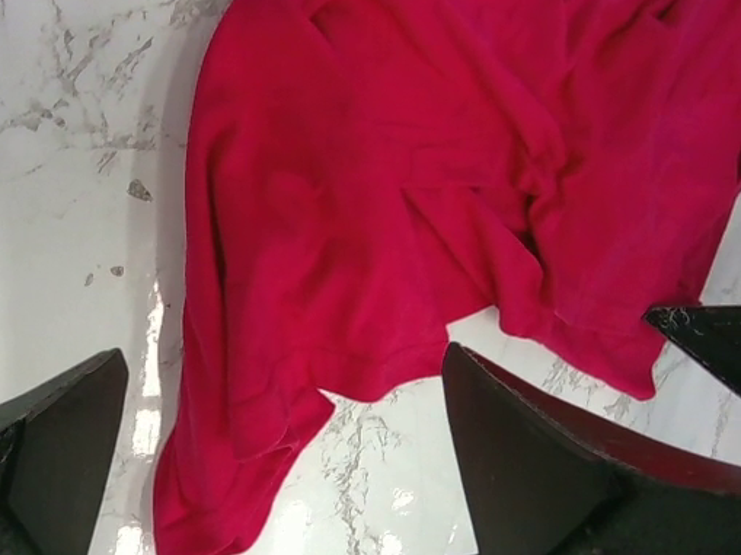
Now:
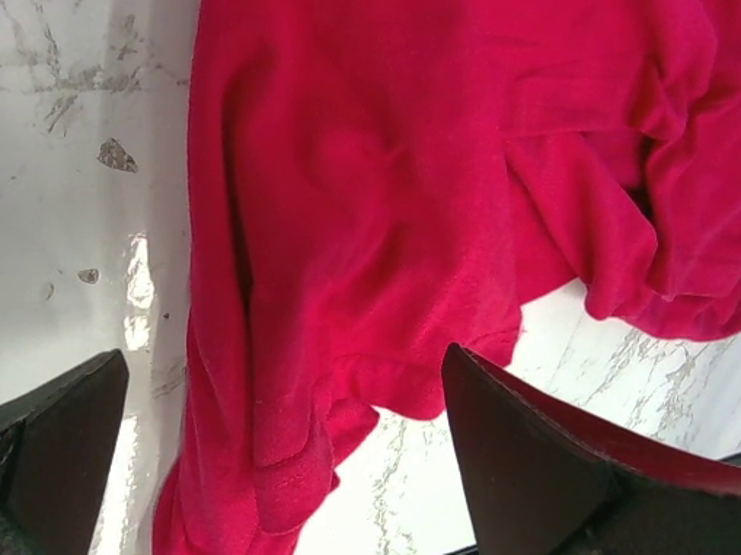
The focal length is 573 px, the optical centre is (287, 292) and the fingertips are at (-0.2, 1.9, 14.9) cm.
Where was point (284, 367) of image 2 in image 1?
[248, 327]
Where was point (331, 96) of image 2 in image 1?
[275, 153]
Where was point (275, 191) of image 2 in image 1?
[240, 211]
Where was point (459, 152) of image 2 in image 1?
[363, 188]
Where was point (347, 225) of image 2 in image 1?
[289, 235]
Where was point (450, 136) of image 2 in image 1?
[355, 177]
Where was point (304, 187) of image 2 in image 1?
[260, 209]
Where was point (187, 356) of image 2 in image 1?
[183, 332]
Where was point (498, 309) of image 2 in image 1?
[421, 316]
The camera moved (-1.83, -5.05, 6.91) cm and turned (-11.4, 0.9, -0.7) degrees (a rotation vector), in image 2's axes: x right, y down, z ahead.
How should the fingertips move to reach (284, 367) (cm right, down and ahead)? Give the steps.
Match in image 1: (248, 327)
Lens distortion: small
With the camera's turn undone = (248, 327) rotated by (11.4, -0.9, 0.7) degrees = (239, 212)
Shift in y = 212 − 367 = -155 px
Pixels from centre = 212 − 292 = -80 px
Depth = (focal length × move down − pixels from centre × move ahead) ÷ shift = (573 × (-5.05) − (-80) × 6.91) ÷ (-155) = (-2893.65 − (-552.8)) ÷ (-155) = -2340.85 ÷ (-155) = 15.1 cm
Right of the camera = (x − centre x) × depth ÷ focal length = (284 − 287) × 15.1 ÷ 573 = -0.1 cm
Down from the camera = (y − centre y) × depth ÷ focal length = (367 − 292) × 15.1 ÷ 573 = 2.0 cm
Offset = (right, down, depth) − fingertips = (-0.1, 2.0, 15.1) − (-0.2, 1.9, 14.9) = (0.1, 0.1, 0.2) cm
Is that point where the fingertips would close? yes
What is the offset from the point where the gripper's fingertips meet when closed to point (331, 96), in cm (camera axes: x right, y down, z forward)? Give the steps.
Match in image 1: (275, 153)
Lens distortion: small
With the camera's turn undone = (275, 153) rotated by (11.4, -0.9, 0.7) degrees = (267, 24)
Shift in y = 24 − 96 = -72 px
Pixels from centre = 24 − 292 = -268 px
Depth = (focal length × move down − pixels from centre × move ahead) ÷ shift = (573 × (-5.05) − (-268) × 6.91) ÷ (-72) = (-2893.65 − (-1851.88)) ÷ (-72) = -1041.77 ÷ (-72) = 14.5 cm
Right of the camera = (x − centre x) × depth ÷ focal length = (331 − 287) × 14.5 ÷ 573 = 1.1 cm
Down from the camera = (y − centre y) × depth ÷ focal length = (96 − 292) × 14.5 ÷ 573 = -5.0 cm
Offset = (right, down, depth) − fingertips = (1.1, -5.0, 14.5) − (-0.2, 1.9, 14.9) = (1.3, -6.9, -0.4) cm
Is that point where the fingertips would close? no
